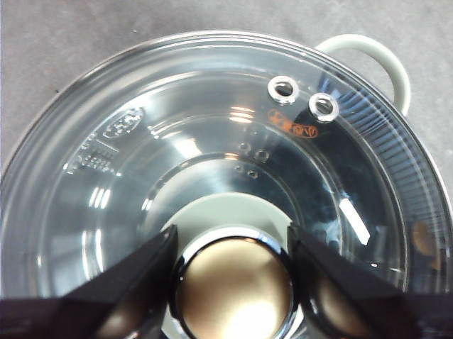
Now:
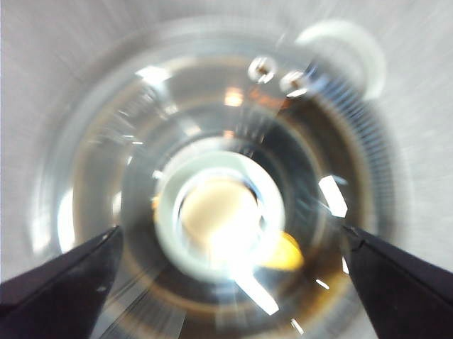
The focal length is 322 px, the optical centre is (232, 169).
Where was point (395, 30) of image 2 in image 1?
[412, 40]
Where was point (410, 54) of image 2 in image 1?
[428, 66]
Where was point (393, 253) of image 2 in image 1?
on the gripper
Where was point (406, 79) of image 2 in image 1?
[425, 93]
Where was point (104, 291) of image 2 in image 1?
on the gripper
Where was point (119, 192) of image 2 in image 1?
[100, 226]
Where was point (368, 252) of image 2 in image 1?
on the gripper
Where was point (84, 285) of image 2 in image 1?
on the gripper
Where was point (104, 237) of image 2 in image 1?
on the gripper
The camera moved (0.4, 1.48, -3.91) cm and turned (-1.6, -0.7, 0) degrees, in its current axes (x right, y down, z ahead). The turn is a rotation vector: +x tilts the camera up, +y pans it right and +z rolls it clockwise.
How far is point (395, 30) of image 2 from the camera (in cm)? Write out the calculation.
Same point in image 1: (412, 40)
Lens distortion: small
Without the rotation = (412, 40) rotated by (1.6, 0.7, 0) degrees = (419, 28)
Shift in x = 419 - 395 = 24 px
Pixels from centre = 419 - 232 = 187 px
Depth = (focal length * move right - pixels from centre * move ahead) / shift = (322 * 0.4 - 187 * (-3.91)) / 24 = (128.8 - (-731.17)) / 24 = 859.97 / 24 = 35.8 cm
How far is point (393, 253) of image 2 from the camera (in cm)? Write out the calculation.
Same point in image 1: it moves with the camera, so can't triangulate
Depth by eye ≈ 10.2 cm
